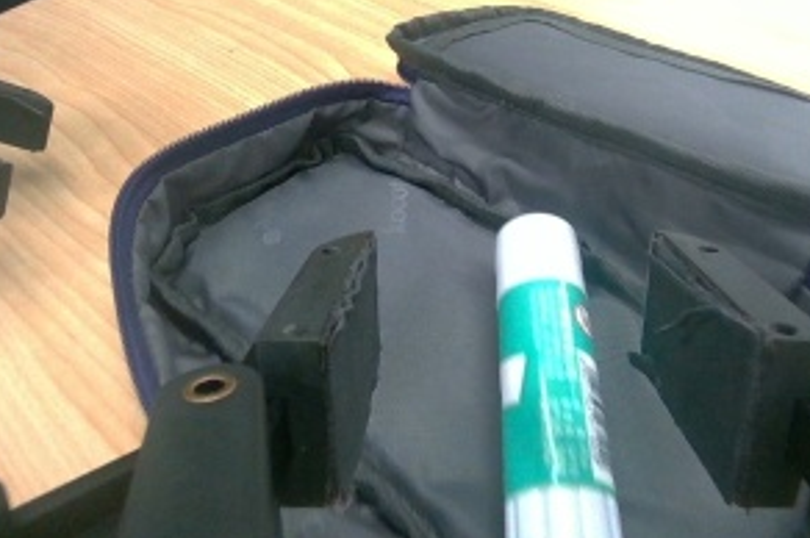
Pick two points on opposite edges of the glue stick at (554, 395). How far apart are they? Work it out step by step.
Actual size ≈ 2.3 cm
Endpoints: (502, 397), (597, 394)
Apparent size = sqrt((597 - 502)^2 + (397 - 394)^2) = 95 px
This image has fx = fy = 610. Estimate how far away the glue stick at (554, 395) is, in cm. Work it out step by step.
Distance from the camera = focal length * actual size / apparent size = 610 * 2.3 / 95 = 14.8 cm
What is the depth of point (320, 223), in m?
0.22
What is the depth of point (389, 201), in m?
0.22
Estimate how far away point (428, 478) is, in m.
0.15
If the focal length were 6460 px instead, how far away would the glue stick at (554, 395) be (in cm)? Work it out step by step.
Distance from the camera = focal length * actual size / apparent size = 6460 * 2.3 / 95 = 156.4 cm
